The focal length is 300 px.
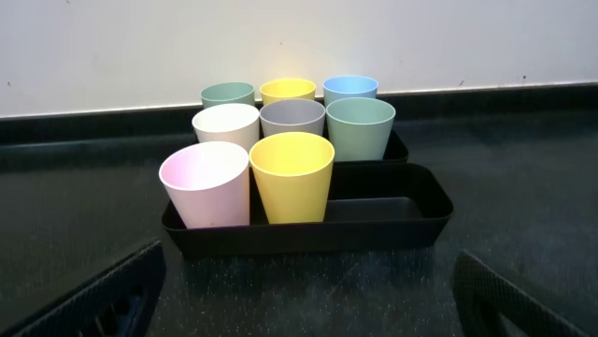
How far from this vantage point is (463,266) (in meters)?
0.092

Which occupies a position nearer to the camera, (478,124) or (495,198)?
(495,198)

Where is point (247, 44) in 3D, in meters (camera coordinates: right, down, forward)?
(-0.069, -0.190, 0.460)

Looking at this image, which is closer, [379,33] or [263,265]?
[263,265]

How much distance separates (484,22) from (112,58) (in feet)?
1.900

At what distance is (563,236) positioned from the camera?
0.967 feet

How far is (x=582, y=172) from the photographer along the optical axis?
37.8 cm

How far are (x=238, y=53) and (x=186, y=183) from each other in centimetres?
26.7

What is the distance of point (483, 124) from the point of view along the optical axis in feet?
1.664

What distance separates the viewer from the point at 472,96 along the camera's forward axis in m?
0.518

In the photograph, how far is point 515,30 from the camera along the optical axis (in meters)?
0.478

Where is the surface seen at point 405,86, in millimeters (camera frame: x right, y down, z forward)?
(192, -140, 513)

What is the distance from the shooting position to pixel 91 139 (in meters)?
0.514

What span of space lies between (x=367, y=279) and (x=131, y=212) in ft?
0.908

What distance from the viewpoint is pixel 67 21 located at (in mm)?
431

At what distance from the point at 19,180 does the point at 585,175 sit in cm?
75.9

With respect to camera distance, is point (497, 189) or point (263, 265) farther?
point (497, 189)
